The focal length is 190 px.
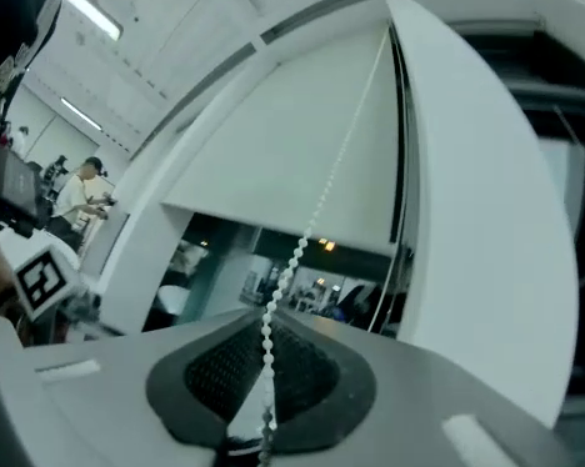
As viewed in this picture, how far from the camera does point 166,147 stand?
1850 millimetres

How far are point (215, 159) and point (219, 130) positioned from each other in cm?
25.0

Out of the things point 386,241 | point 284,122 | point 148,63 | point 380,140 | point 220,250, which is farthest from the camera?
point 148,63

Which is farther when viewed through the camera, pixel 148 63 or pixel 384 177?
pixel 148 63

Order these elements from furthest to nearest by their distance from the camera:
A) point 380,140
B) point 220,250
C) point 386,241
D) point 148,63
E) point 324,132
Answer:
1. point 148,63
2. point 220,250
3. point 324,132
4. point 380,140
5. point 386,241

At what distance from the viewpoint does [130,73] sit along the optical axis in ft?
4.553

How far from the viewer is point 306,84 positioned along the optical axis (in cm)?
62.0

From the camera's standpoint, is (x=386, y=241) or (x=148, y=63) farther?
(x=148, y=63)

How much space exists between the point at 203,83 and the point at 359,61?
1.596m

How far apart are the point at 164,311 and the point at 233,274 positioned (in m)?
0.655

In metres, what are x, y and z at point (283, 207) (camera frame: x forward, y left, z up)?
(0.395, 0.019, 0.054)

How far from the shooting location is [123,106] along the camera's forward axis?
205.3cm

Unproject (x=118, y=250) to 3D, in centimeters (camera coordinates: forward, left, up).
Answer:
(53.3, 64.0, -7.6)

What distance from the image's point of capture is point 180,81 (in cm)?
153.3

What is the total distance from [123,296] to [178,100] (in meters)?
2.197

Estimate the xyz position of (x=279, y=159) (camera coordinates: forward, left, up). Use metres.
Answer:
(0.474, 0.033, 0.196)

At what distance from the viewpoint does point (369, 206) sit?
0.309 m

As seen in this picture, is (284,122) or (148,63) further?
(148,63)

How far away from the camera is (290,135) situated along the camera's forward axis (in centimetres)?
50.0

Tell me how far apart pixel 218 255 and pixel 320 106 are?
2.601 ft

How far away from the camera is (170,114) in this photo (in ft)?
6.132

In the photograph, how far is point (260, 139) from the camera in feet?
1.855

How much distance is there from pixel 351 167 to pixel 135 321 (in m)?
0.881
